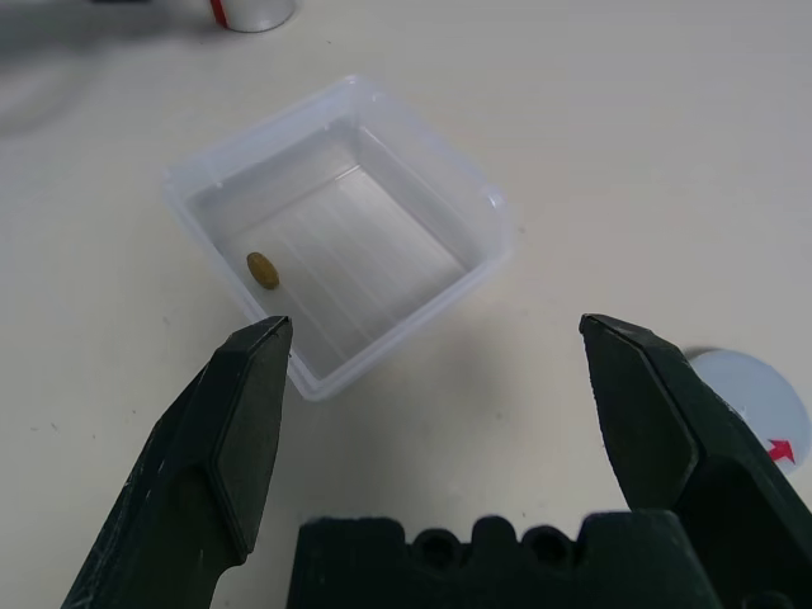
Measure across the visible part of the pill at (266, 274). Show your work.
Actual size ≈ 1.9 cm
Opposite edges: (247, 255), (277, 285)
Apparent size = √((277 - 247)² + (285 - 255)²) = 42 px
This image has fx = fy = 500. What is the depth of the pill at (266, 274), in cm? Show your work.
Depth = focal length · actual size / apparent size = 500 · 1.9 / 42 = 22.6 cm
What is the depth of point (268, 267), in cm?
22.9
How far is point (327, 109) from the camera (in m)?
0.24
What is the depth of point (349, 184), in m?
0.27
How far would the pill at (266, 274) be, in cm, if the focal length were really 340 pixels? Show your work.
Depth = focal length · actual size / apparent size = 340 · 1.9 / 42 = 15.4 cm
